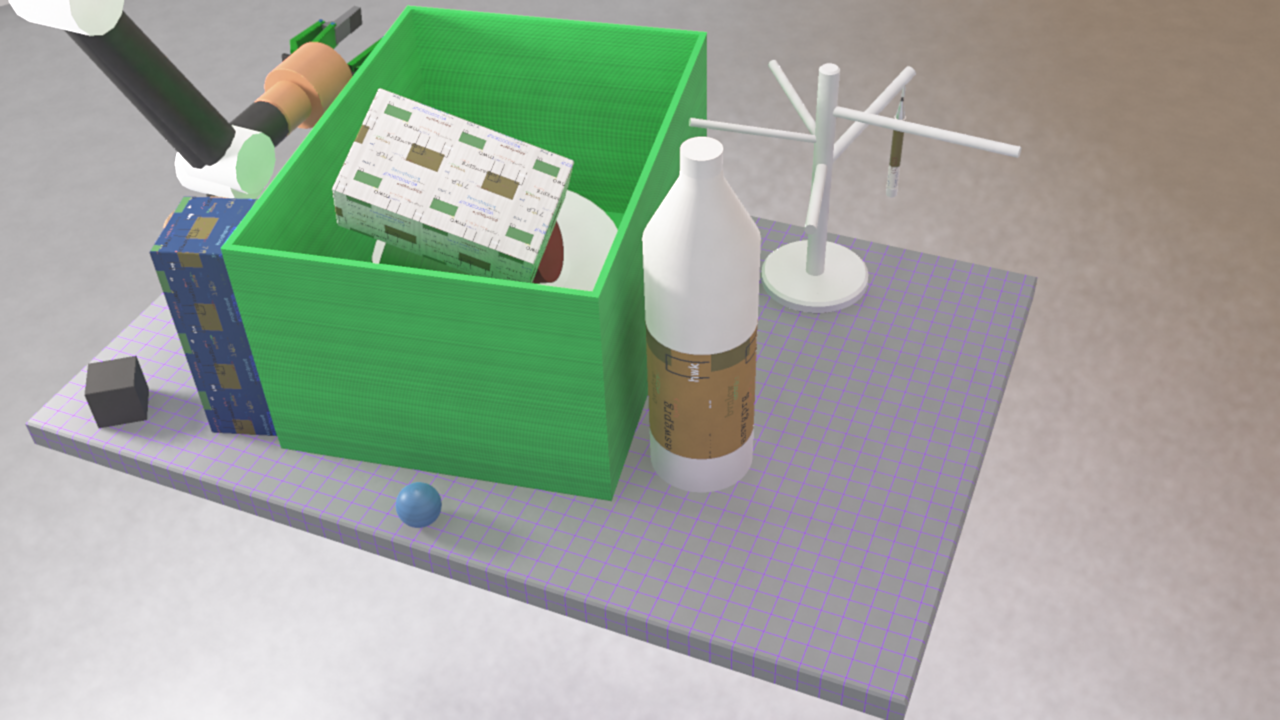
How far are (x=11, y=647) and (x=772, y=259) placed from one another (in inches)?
47.41

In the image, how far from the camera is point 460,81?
1.347 m

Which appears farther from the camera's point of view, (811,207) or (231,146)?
(231,146)

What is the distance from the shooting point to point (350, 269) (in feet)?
3.298

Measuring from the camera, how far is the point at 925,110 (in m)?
2.750

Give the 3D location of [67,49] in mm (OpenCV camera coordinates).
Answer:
(-1311, -711, 3054)

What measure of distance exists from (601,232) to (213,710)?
0.914 m

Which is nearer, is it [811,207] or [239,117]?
[811,207]

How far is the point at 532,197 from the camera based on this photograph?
1.036 metres

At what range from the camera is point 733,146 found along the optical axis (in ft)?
8.766

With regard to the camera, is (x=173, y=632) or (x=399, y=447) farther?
(x=173, y=632)

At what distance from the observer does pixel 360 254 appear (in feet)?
4.152

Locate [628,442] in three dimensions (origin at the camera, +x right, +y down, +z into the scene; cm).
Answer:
(-1.0, 7.1, 114.8)

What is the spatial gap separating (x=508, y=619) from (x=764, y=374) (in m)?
0.750

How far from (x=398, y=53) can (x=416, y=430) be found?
1.313 feet

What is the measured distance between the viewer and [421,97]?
136.1 centimetres

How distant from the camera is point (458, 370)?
3.447 feet
